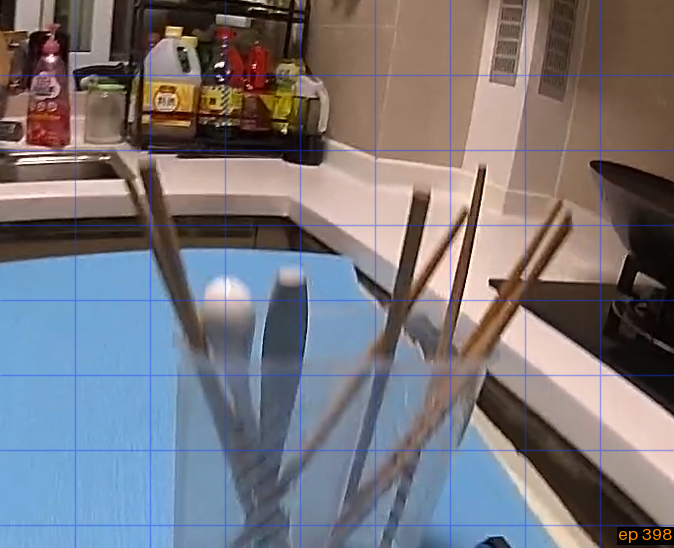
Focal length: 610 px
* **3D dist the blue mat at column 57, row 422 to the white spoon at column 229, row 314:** 26 centimeters.
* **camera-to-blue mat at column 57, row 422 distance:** 40 centimeters.
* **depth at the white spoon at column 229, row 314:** 23 centimeters.
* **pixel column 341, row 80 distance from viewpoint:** 128 centimeters.
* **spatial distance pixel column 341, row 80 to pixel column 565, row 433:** 98 centimeters.
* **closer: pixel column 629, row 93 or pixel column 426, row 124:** Pixel column 629, row 93.
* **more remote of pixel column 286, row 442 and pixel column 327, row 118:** Pixel column 327, row 118.
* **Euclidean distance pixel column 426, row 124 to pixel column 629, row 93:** 42 centimeters.
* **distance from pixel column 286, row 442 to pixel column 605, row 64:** 112 centimeters.
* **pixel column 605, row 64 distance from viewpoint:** 108 centimeters.
